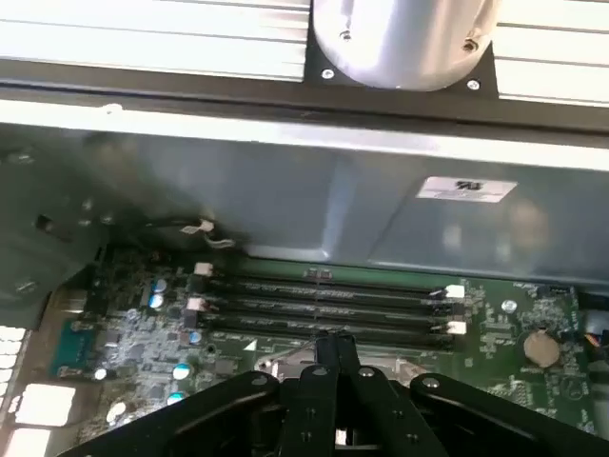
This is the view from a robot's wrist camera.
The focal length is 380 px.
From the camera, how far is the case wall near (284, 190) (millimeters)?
152 mm
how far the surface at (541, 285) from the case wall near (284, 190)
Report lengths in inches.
7.2 in
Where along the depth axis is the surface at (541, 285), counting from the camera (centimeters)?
23.3 cm
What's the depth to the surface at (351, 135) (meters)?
0.094 m
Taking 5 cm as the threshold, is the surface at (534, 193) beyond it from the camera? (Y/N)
Y
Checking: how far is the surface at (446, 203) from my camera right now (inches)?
5.6 in
